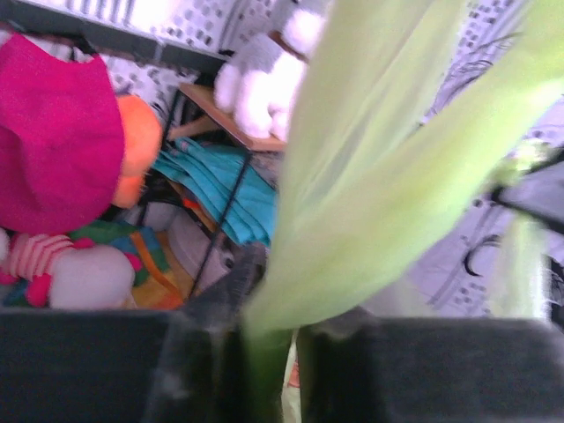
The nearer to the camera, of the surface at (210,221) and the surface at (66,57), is the surface at (66,57).
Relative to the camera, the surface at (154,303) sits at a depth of 59.0 cm.
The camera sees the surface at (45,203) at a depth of 42.3 cm.
